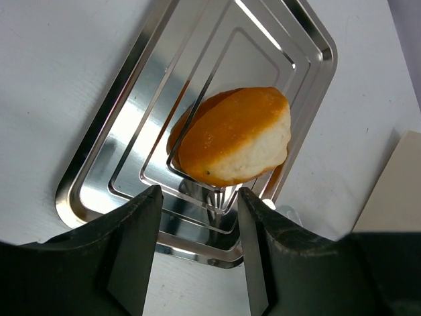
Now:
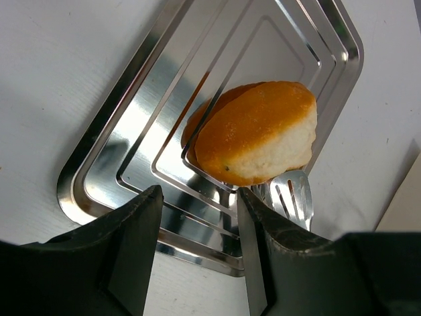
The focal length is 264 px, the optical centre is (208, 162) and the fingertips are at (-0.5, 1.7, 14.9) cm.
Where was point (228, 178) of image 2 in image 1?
[210, 180]
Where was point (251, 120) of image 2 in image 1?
[226, 128]
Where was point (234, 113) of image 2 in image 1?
[211, 122]
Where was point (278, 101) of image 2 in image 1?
[251, 109]
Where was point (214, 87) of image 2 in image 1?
[193, 97]
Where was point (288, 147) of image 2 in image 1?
[262, 150]
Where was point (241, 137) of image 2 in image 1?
[218, 144]
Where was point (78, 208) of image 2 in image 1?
[75, 216]
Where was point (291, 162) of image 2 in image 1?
[267, 162]
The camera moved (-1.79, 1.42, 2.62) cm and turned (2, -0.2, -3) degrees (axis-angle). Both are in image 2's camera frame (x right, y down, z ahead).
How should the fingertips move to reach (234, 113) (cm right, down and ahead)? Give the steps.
Same point in image 1: (211, 122)
Lens distortion: small
Without the rotation = (211, 122) rotated by (-2, 0.2, 3) degrees = (214, 132)
Shift in x = 214 - 234 = -20 px
Pixels from centre = 214 - 208 = 6 px
Depth = (focal length × move right - pixels from centre × move ahead) / shift = (264 × (-1.79) - 6 × 2.62) / (-20) = (-472.56 - 15.72) / (-20) = -488.28 / (-20) = 24.4 cm
Right of the camera = (x - centre x) × depth / focal length = (234 - 208) × 24.4 / 264 = 2.4 cm
Down from the camera = (y - centre y) × depth / focal length = (113 - 162) × 24.4 / 264 = -4.5 cm
From the fingertips = (right, down, depth) - fingertips = (2.4, -4.5, 24.4) - (-0.5, 1.7, 14.9) = (2.9, -6.2, 9.5) cm
Is that point where the fingertips would close? no
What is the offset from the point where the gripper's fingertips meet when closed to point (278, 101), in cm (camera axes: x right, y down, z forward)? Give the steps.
Same point in image 1: (251, 109)
Lens distortion: small
Without the rotation = (251, 109) rotated by (-2, 0.2, 3) degrees = (254, 121)
Shift in x = 254 - 278 = -24 px
Pixels from centre = 254 - 208 = 46 px
Depth = (focal length × move right - pixels from centre × move ahead) / shift = (264 × (-1.79) - 46 × 2.62) / (-24) = (-472.56 - 120.52) / (-24) = -593.08 / (-24) = 24.7 cm
Right of the camera = (x - centre x) × depth / focal length = (278 - 208) × 24.7 / 264 = 6.5 cm
Down from the camera = (y - centre y) × depth / focal length = (101 - 162) × 24.7 / 264 = -5.7 cm
From the fingertips = (right, down, depth) - fingertips = (6.5, -5.7, 24.7) - (-0.5, 1.7, 14.9) = (7.0, -7.4, 9.8) cm
Is that point where the fingertips would close? no
